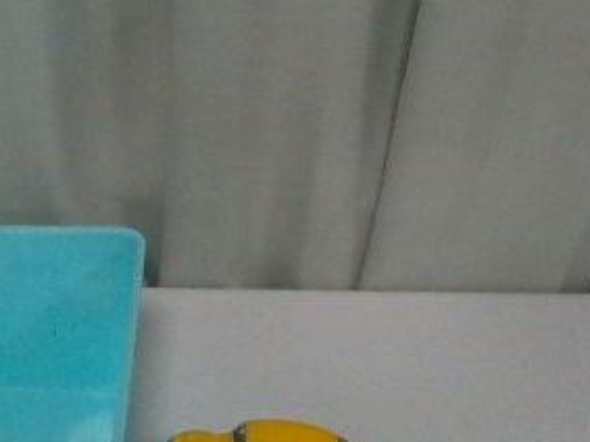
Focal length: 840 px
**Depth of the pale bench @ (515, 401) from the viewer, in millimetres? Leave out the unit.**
484

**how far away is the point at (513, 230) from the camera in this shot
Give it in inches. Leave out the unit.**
20.8

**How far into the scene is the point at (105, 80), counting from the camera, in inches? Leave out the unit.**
17.7

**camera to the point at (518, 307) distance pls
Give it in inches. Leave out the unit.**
21.9

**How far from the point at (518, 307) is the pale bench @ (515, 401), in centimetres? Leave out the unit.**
8.7

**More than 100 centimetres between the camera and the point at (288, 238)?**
no

